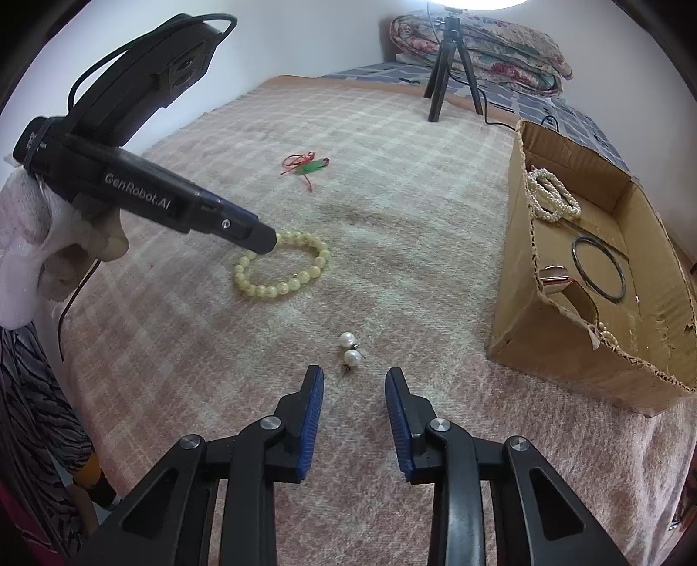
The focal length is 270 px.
Distance, the pearl earrings near (x=350, y=348) to the cardboard box near (x=519, y=279)?
A: 95 mm
B: 301 mm
C: 169 mm
D: 537 mm
A
Who's closer to the camera, the pearl earrings near (x=350, y=348) or the cardboard box near (x=519, y=279)?
A: the pearl earrings
B: the cardboard box
B
What depth does the camera see the point at (x=367, y=367) at?
A: 87 mm
B: 137 mm
C: 35 mm
D: 55 mm
B
